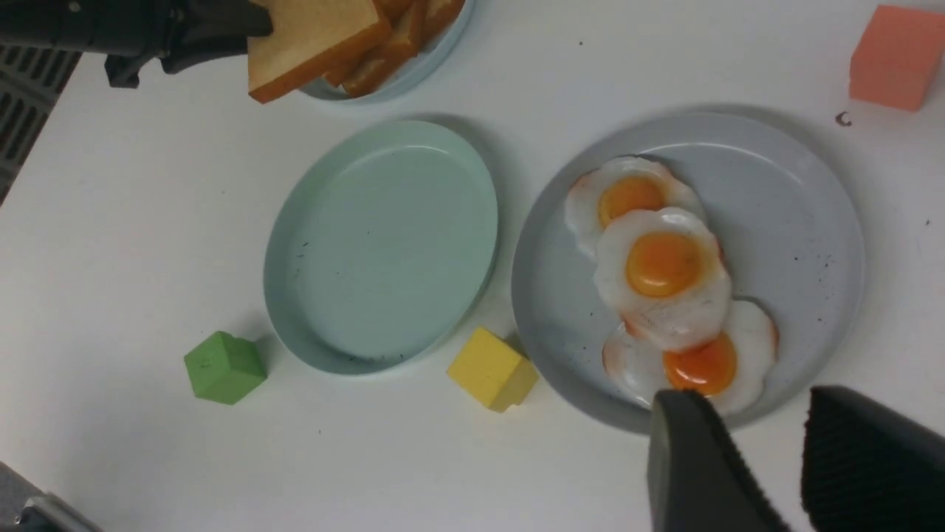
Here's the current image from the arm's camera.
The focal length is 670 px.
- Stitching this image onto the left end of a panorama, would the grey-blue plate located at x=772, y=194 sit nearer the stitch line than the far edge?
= yes
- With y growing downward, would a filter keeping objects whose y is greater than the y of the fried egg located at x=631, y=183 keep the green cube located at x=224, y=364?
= yes
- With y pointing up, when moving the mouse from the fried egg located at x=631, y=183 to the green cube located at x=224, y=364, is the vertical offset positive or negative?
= negative
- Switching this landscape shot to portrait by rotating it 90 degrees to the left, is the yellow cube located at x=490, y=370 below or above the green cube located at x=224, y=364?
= above
